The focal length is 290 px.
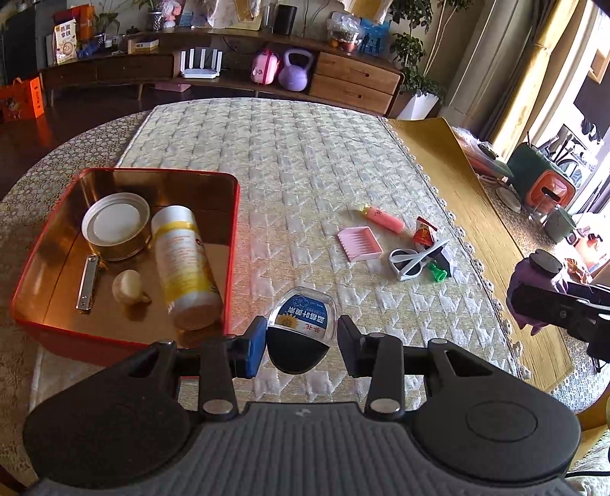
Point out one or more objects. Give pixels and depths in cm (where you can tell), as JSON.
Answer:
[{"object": "small dark block", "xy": [446, 263], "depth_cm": 33.7}, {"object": "small clear bottle", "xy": [301, 328]}, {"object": "pink tray", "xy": [359, 243], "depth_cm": 33.6}, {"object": "red tin", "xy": [233, 244], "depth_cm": 21.8}, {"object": "pink tube", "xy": [383, 218], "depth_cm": 36.5}, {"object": "red packet", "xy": [425, 231], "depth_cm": 35.2}]

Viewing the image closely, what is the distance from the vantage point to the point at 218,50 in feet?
4.571

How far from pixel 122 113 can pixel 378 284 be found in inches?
70.05

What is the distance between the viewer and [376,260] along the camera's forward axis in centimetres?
33.1

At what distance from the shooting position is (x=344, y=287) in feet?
0.968

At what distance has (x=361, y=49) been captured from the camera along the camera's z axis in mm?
1507

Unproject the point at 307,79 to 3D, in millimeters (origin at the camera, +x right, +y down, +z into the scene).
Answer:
(31, -1029, 1465)

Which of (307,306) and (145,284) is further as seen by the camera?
(145,284)

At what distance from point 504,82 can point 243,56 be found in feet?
5.629

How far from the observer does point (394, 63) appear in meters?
1.518

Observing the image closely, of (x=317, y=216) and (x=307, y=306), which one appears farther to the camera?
(x=317, y=216)

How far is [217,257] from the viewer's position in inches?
10.97

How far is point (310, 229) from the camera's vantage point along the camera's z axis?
0.338 m

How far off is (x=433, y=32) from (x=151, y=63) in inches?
68.56

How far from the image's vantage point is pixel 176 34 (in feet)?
3.983

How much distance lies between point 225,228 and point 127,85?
2015mm

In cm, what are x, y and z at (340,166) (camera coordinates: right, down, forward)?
(6.3, -14.4, 44.8)

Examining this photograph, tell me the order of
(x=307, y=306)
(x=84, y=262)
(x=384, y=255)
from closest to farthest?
1. (x=307, y=306)
2. (x=84, y=262)
3. (x=384, y=255)
